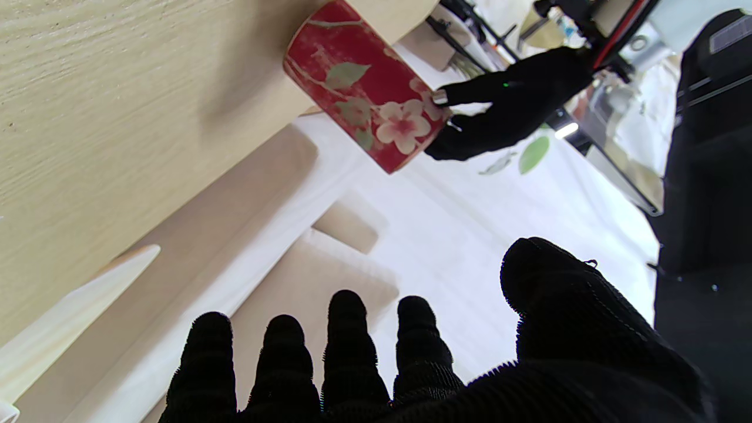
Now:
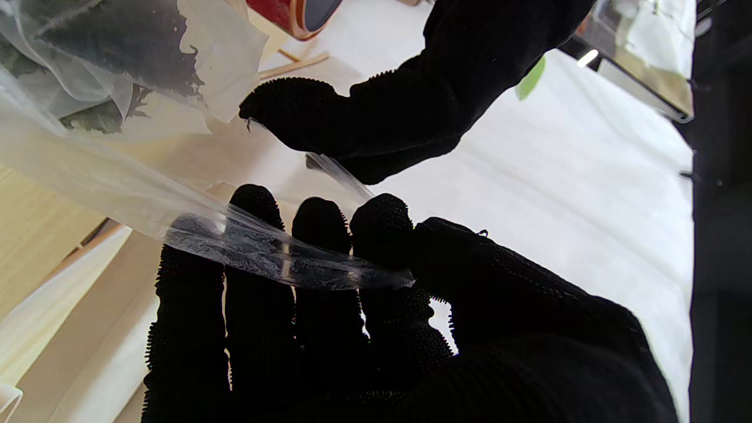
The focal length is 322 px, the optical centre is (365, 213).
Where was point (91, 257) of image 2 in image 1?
[114, 275]
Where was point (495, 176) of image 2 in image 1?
[494, 245]
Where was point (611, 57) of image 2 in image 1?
[600, 146]
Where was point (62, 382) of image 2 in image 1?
[64, 405]
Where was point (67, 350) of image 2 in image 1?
[74, 371]
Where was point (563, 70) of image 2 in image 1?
[560, 152]
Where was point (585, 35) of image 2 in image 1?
[580, 121]
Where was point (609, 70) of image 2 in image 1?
[597, 157]
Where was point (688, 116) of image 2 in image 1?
[658, 211]
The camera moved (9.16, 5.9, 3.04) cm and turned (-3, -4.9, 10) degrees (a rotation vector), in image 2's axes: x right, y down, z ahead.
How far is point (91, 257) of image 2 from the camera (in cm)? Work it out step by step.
In image 1: (114, 275)
Lens distortion: small
Without the rotation = (114, 275) rotated by (3, 4.9, -10) degrees = (170, 292)
Parallax in x = 170 − 91 = 79 px
Pixels from centre = 170 − 365 = -195 px
Depth = (focal length × move right − pixels from centre × move ahead) ÷ parallax = (322 × 9.16 − (-195) × 3.04) ÷ 79 = (2949.52 − (-592.8)) ÷ 79 = 3542.32 ÷ 79 = 44.8 cm
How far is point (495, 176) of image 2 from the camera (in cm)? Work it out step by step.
In image 1: (494, 245)
Lens distortion: small
Without the rotation = (494, 245) rotated by (3, 4.9, -10) degrees = (529, 203)
Parallax in x = 529 − 495 = 34 px
Pixels from centre = 529 − 365 = 164 px
Depth = (focal length × move right − pixels from centre × move ahead) ÷ parallax = (322 × 9.16 − 164 × 3.04) ÷ 34 = (2949.52 − 498.56) ÷ 34 = 2450.96 ÷ 34 = 72.1 cm
